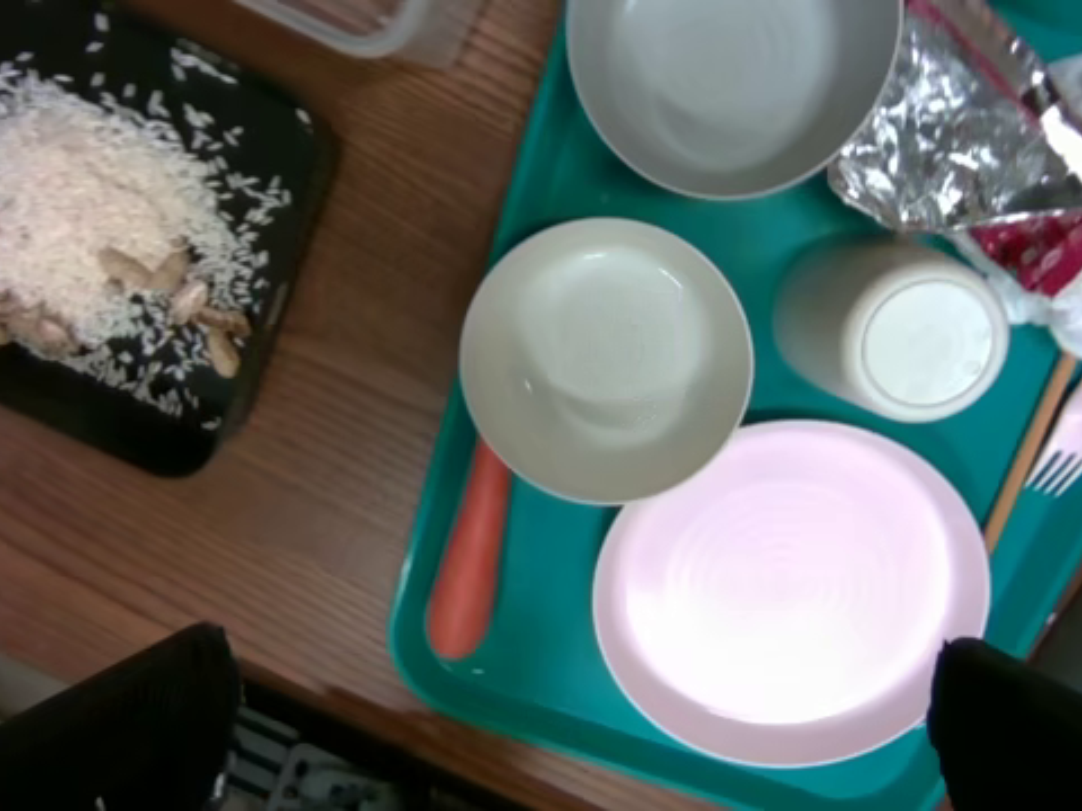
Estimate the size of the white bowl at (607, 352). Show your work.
True size ≈ 12.0 cm
Edges: (504, 461), (707, 259)
Size in the image = √((707 - 504)² + (461 - 259)²) = 286 px
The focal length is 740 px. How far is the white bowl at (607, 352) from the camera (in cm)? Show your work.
Depth = focal length · true size / size in the image = 740 · 12.0 / 286 = 31.0 cm
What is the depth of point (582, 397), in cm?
34.4
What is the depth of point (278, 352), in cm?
36.0
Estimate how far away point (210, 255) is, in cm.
34.6
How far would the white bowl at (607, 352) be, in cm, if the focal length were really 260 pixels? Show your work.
Depth = focal length · true size / size in the image = 260 · 12.0 / 286 = 10.9 cm
